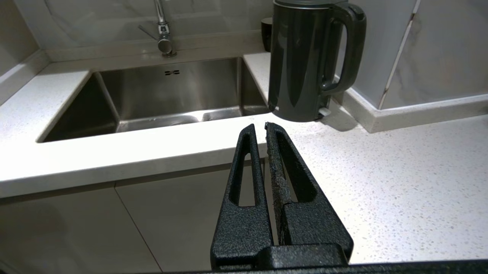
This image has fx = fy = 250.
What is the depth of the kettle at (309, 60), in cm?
45.8
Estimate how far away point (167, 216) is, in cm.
57.5
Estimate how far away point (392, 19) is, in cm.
40.5
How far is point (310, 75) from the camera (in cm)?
45.0
